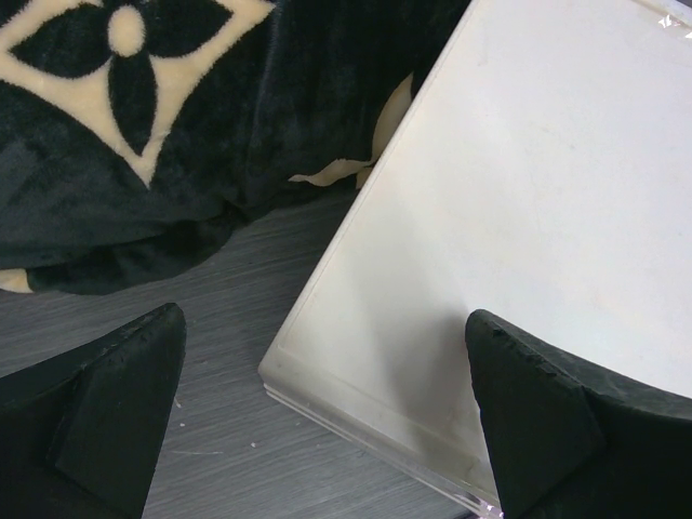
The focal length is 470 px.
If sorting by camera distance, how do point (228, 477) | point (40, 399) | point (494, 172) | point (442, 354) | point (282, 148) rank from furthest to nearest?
point (228, 477) → point (282, 148) → point (494, 172) → point (442, 354) → point (40, 399)

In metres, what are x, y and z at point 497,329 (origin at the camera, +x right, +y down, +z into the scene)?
(0.039, 0.018, 0.123)

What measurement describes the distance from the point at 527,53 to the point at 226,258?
278mm

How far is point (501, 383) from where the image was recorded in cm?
11.8

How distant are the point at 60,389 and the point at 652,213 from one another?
19.4 cm

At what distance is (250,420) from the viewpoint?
13.94 inches

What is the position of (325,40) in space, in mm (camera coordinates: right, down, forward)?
(-11, -123, 262)

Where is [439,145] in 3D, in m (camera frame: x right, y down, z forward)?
(0.034, -0.042, 0.173)

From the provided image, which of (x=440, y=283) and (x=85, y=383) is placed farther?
(x=440, y=283)

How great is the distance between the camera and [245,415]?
0.355m

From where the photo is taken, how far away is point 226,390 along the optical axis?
358 mm

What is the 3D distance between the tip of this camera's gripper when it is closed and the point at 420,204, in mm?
53

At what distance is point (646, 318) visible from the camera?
0.531 ft

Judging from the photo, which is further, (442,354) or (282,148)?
(282,148)

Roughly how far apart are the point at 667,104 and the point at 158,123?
0.248m

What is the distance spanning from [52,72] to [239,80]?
9.4 cm

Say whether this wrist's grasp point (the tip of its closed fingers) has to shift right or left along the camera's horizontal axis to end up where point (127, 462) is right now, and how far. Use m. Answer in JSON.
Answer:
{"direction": "left", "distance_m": 0.042}

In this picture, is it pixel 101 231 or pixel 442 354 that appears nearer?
pixel 442 354

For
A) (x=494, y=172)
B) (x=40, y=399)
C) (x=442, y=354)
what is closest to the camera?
(x=40, y=399)

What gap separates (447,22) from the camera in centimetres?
28.8

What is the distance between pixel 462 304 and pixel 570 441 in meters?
0.072

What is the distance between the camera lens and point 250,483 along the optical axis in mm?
340

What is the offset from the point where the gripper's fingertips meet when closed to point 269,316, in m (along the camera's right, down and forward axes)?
(-0.055, 0.028, 0.233)

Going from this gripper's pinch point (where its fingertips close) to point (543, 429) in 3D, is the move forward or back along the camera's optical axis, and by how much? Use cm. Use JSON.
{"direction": "back", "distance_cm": 5.4}

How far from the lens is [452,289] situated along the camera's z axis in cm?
15.6

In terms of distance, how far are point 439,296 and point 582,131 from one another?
0.091 metres

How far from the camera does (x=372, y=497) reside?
350mm
